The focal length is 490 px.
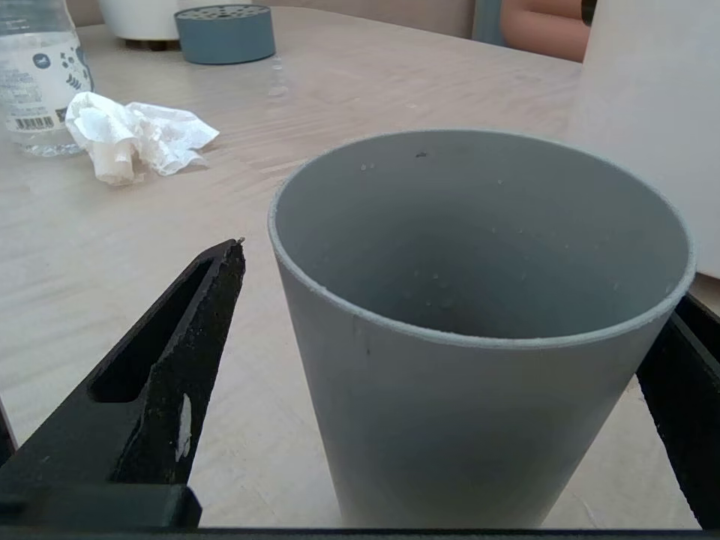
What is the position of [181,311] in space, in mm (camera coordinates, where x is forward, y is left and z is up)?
(100, 35, -8)

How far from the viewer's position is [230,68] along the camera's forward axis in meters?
0.63

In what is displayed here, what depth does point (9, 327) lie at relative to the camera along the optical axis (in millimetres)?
235

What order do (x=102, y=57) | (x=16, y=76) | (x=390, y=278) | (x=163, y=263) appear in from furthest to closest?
1. (x=102, y=57)
2. (x=16, y=76)
3. (x=163, y=263)
4. (x=390, y=278)

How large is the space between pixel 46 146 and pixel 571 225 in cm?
43.2

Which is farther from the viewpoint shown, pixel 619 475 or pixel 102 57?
pixel 102 57

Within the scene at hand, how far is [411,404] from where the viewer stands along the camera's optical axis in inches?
2.78

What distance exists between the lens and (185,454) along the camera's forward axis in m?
0.08

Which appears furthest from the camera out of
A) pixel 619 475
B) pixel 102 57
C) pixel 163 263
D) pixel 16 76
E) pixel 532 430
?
pixel 102 57

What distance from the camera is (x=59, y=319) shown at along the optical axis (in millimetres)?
237

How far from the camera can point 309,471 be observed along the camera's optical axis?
6.56 inches

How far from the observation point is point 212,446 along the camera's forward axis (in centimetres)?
17.6

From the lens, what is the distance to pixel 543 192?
0.11m

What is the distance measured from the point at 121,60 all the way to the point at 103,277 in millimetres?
535

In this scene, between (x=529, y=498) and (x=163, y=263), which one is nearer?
(x=529, y=498)

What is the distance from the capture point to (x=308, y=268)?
0.357 feet

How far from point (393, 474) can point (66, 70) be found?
42.4 centimetres

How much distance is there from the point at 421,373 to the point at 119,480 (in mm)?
41

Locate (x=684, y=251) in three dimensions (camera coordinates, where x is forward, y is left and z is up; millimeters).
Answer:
(78, -54, 3)

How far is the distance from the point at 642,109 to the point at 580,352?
0.21 meters

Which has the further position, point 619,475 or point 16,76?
point 16,76

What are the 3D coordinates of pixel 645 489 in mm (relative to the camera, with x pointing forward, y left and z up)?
(158, -96, -73)

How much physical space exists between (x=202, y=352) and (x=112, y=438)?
27 mm
